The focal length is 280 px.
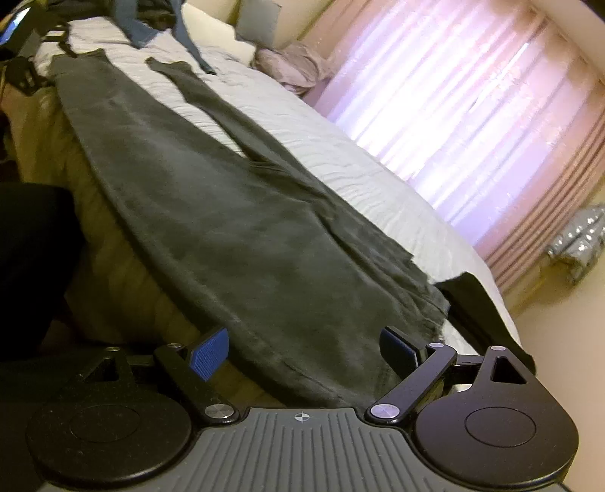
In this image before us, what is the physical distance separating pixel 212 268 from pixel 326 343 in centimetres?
9.7

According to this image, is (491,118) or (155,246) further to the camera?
(491,118)

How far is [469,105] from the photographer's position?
1488mm

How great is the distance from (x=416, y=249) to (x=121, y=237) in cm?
61.0

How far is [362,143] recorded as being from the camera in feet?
6.283

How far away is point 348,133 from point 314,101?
381mm

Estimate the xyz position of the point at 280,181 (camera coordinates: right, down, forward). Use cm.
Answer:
(-2.5, -10.0, 33.9)

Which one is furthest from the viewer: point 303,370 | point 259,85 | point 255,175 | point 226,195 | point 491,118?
point 491,118

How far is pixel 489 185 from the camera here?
1.620 meters

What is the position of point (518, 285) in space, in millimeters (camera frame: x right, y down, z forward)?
(1699, 173, 1736)

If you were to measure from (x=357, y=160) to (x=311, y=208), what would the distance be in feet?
2.714

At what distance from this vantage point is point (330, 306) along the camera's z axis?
0.224 meters

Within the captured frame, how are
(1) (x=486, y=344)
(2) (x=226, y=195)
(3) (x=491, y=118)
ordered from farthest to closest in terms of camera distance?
(3) (x=491, y=118)
(1) (x=486, y=344)
(2) (x=226, y=195)

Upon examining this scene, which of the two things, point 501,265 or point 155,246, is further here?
point 501,265

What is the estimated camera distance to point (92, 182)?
0.673ft

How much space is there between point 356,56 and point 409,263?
198.3 cm

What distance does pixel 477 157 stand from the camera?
5.233ft

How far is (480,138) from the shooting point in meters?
1.543

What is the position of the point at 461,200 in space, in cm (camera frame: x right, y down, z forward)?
(113.0, -44.2, 174.5)

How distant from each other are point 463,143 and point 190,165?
77.51 inches

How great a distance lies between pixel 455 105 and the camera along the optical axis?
153.5cm

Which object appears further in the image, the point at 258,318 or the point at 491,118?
the point at 491,118

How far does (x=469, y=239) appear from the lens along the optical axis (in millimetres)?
1798
